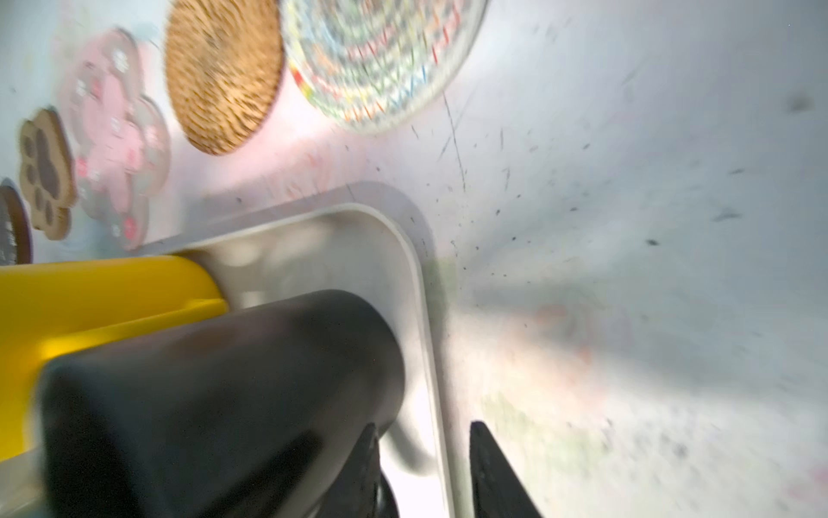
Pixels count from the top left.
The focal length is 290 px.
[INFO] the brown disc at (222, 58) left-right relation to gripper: left
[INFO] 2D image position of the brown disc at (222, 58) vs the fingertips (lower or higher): higher
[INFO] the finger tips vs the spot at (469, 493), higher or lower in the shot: higher
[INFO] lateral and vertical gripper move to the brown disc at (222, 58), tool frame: left: 12.3 cm, up: 11.6 cm
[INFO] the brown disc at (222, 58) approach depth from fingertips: 15.3 cm
